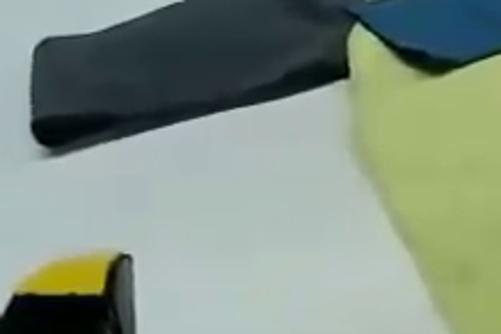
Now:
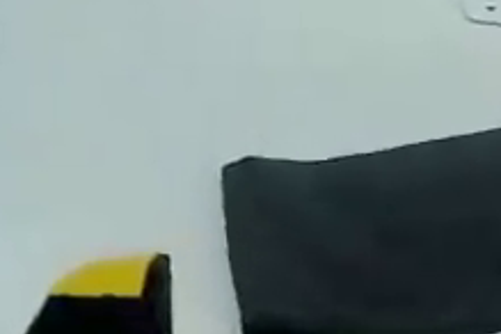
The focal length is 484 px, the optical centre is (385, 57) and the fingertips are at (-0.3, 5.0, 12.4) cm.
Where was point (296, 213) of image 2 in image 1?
[80, 64]
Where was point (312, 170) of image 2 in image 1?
[95, 37]
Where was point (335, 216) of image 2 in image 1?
[105, 59]
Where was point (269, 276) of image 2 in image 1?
[55, 103]
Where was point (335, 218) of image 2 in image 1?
[105, 61]
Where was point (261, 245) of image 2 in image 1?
[53, 87]
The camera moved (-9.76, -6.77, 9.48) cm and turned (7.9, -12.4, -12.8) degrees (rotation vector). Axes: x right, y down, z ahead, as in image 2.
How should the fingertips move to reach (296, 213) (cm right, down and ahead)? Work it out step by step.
Same point in image 1: (80, 64)
Lens distortion: too large to triangulate
Depth by eye ≈ 22.0 cm
Right of the camera ≈ -4.3 cm
Down from the camera ≈ 7.5 cm
Offset = (right, down, depth) − fingertips = (-4.3, 7.5, 22.0) − (-0.3, 5.0, 12.4) = (-4.0, 2.5, 9.6) cm
If I closed now, would that point be between the fingertips? no
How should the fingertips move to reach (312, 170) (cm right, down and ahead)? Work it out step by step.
Same point in image 1: (95, 37)
Lens distortion: too large to triangulate
Depth by eye ≈ 24.7 cm
Right of the camera ≈ -3.9 cm
Down from the camera ≈ 5.9 cm
Offset = (right, down, depth) − fingertips = (-3.9, 5.9, 24.7) − (-0.3, 5.0, 12.4) = (-3.6, 0.9, 12.3) cm
If I closed now, would that point be between the fingertips? no
